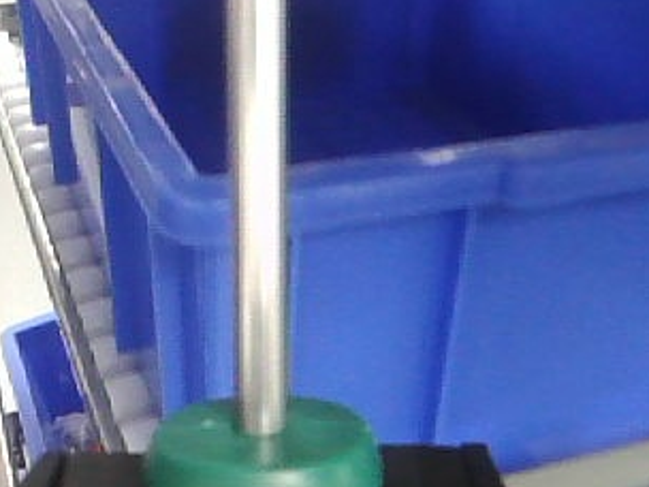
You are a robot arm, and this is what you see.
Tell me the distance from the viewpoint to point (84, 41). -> 44.5 centimetres
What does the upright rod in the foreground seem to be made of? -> It seems to be made of shiny metal.
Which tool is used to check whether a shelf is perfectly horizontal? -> A spirit level
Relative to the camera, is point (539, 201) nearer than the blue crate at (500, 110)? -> yes
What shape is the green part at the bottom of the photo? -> Round, like a short cylinder
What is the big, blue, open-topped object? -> A storage bin
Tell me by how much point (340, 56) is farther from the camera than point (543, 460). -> 37.2 centimetres
